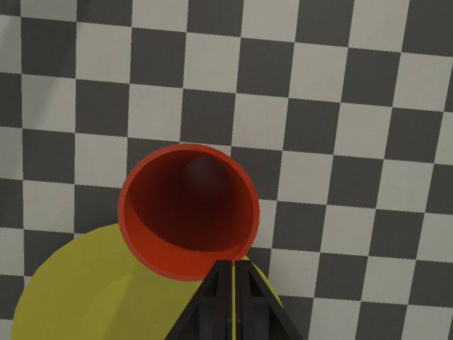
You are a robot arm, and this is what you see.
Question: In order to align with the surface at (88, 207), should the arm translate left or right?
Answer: left

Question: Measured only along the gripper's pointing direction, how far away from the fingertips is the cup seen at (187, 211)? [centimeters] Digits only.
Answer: 9.0

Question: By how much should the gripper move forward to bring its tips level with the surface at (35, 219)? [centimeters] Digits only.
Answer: 11.9

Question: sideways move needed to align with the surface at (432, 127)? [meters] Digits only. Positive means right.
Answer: 0.183

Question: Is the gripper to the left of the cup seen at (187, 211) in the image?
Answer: no

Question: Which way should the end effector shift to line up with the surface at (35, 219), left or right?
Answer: left

